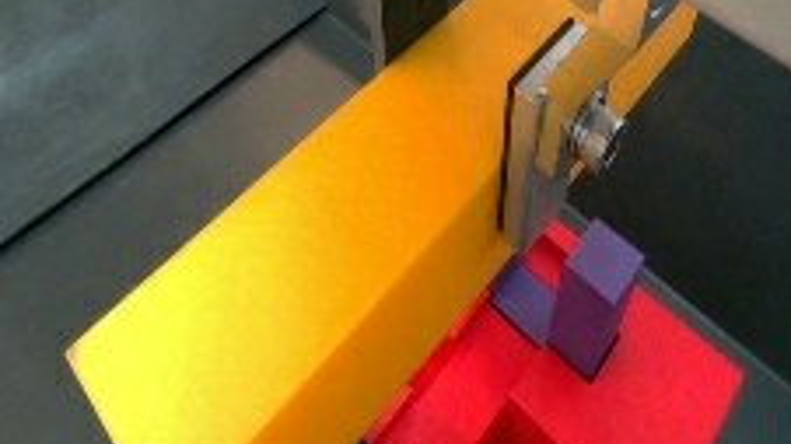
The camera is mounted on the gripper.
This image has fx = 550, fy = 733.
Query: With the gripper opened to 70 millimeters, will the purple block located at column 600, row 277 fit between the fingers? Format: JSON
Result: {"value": true}
